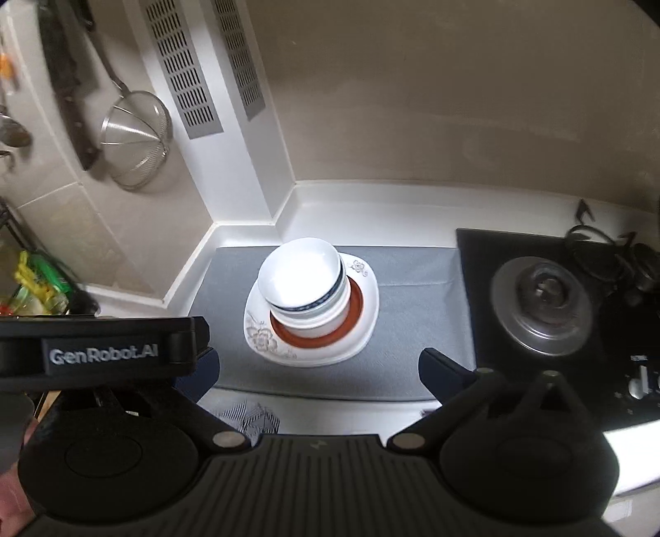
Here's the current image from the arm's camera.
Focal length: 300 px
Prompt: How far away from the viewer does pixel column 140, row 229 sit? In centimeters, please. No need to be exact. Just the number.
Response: 46

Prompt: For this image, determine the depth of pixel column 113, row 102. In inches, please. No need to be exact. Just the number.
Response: 13

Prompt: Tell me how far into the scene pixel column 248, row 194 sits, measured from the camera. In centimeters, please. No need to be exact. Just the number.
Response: 58

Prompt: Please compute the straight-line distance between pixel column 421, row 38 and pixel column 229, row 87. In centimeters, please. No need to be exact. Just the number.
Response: 34

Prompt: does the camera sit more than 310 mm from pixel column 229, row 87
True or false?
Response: True

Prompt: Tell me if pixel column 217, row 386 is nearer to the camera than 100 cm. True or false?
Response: True

